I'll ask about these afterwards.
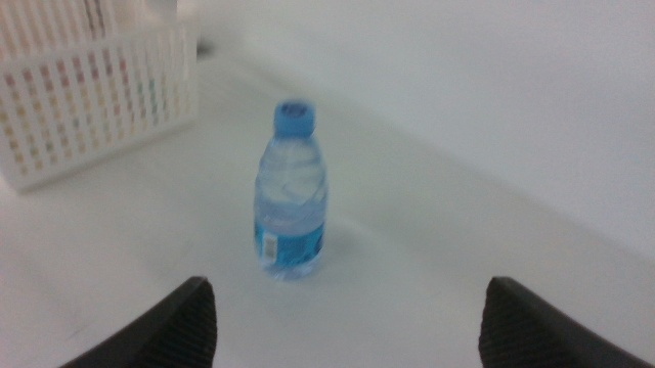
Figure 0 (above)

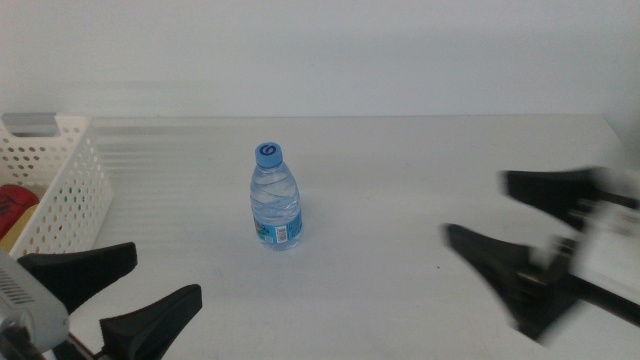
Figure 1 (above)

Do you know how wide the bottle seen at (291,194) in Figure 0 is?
0.062 m
